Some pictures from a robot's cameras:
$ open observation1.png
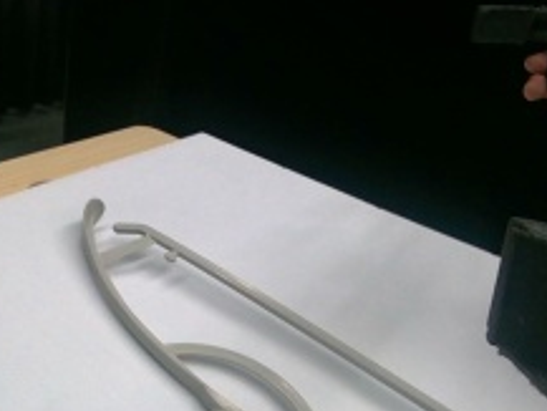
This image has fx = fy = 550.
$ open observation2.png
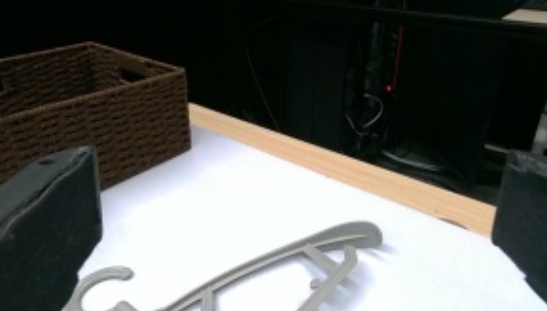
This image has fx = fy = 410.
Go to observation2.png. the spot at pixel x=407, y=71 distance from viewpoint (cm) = 175.9
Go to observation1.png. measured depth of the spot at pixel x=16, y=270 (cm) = 38.6
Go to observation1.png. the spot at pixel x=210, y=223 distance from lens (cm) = 51.8
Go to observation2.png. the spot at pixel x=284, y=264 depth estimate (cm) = 39.4
